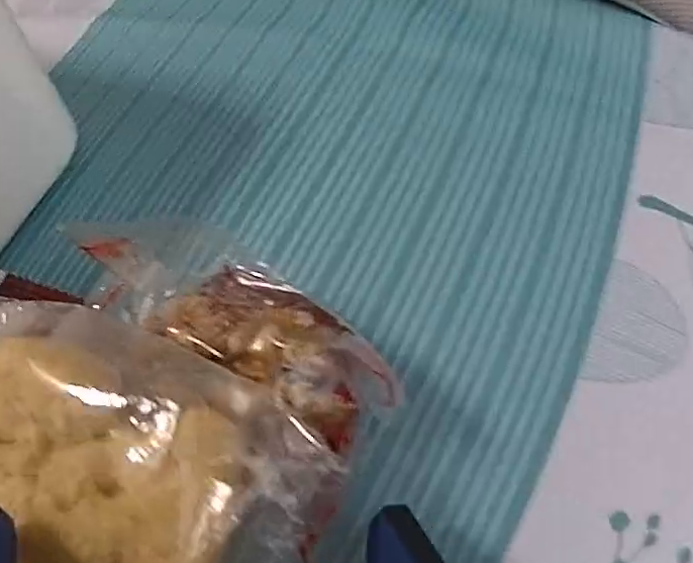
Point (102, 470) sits 4.0 inches from the camera.
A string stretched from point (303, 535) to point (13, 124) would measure 5.7 inches.
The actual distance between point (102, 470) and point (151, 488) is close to 0.4 inches.
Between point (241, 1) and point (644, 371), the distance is 7.8 inches.
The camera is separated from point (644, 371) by 5.4 inches.
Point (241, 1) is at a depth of 9.1 inches.
